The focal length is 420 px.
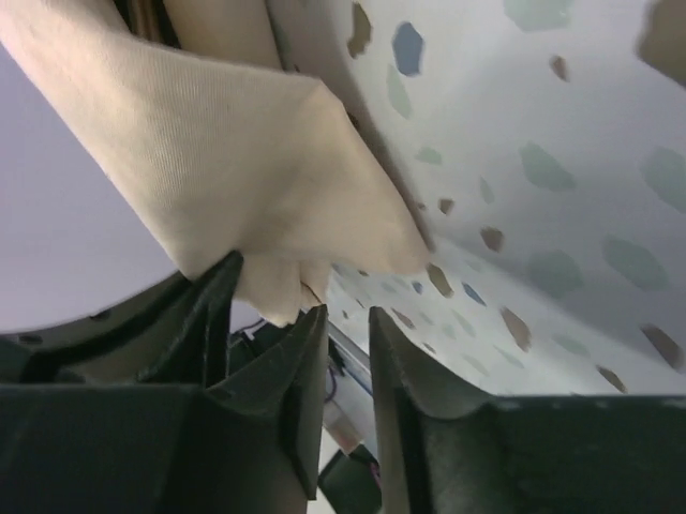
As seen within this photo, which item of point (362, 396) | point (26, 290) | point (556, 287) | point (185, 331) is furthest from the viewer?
point (26, 290)

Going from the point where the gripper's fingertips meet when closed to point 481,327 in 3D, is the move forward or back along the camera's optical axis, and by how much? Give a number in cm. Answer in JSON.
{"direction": "forward", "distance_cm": 3.1}

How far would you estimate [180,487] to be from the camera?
3.8 cm

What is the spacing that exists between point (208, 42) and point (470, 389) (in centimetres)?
15.1

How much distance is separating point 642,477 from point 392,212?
0.467ft

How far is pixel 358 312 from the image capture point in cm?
33.4

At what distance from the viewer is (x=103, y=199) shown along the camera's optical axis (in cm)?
65.9

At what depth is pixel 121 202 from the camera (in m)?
0.675

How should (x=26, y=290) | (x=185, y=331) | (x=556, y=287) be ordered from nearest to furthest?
1. (x=556, y=287)
2. (x=185, y=331)
3. (x=26, y=290)

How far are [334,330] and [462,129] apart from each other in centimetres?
36.4

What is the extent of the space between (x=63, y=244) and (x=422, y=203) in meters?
0.682

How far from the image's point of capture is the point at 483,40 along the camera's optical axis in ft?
0.314

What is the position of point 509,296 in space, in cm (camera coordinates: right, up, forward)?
(5.6, -1.1, 14.9)

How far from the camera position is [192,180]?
163 millimetres

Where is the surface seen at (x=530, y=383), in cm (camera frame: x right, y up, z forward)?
(7.4, -5.0, 17.5)

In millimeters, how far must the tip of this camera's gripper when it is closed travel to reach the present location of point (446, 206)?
52

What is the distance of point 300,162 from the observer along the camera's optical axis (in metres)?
0.176

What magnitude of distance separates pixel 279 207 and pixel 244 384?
0.133 meters

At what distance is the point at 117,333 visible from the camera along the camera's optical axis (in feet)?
0.608

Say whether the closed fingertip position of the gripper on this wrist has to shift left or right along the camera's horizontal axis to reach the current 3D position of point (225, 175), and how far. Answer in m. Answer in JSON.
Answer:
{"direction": "left", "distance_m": 0.049}

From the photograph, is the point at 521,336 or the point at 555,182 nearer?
the point at 555,182

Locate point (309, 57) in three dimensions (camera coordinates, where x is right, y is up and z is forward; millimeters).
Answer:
(-17, 81, 163)

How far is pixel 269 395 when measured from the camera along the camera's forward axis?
0.072 m

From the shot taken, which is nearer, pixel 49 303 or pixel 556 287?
pixel 556 287

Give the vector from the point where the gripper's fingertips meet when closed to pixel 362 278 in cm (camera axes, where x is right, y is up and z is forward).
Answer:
(0.9, 0.8, 12.5)

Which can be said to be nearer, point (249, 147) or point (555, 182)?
point (555, 182)

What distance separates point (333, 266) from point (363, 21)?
0.660 ft
